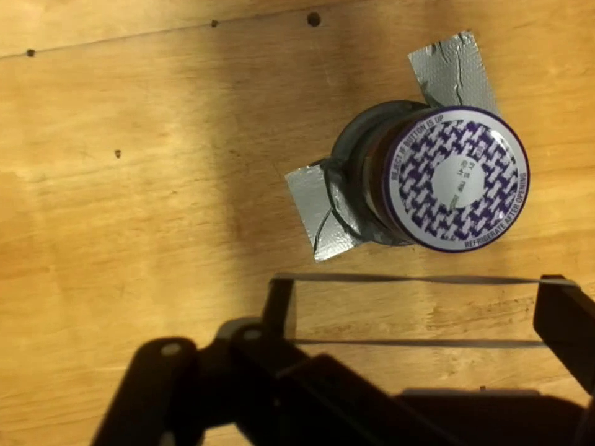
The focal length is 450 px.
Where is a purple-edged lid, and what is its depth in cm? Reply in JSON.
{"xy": [455, 178], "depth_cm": 20.4}
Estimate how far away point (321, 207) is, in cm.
33.8
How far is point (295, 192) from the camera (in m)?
0.336
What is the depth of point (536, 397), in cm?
9.6
